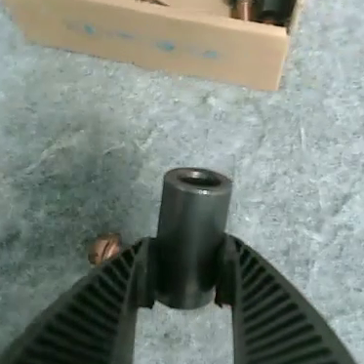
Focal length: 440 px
Prompt: I'm curious how long the upright black sleeve seen at x=194, y=216 is. Measure in centimeters. Round it.
Response: ~4 centimeters

Prompt: Distance of the upright black sleeve seen at x=194, y=216 from the lens? Measure in centimeters. Round it.
Response: ~12 centimeters

Prompt: Measure the width of the upright black sleeve seen at x=194, y=216 from the image. Measure in centimeters. Round it.
Response: ~2 centimeters

